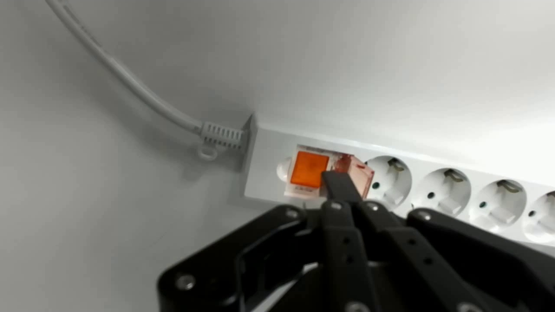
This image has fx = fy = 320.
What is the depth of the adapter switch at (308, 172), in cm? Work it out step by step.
Real span: about 2.2 cm
Endpoints: (305, 186), (313, 153)
Span in pixels = sqrt((313 - 305)^2 + (186 - 153)^2) = 34 px
Depth = focal length * real span / span in pixels = 320 * 2.2 / 34 = 20.7 cm
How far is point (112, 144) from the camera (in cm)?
21.4
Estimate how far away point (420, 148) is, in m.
0.239
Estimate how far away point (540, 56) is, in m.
0.226
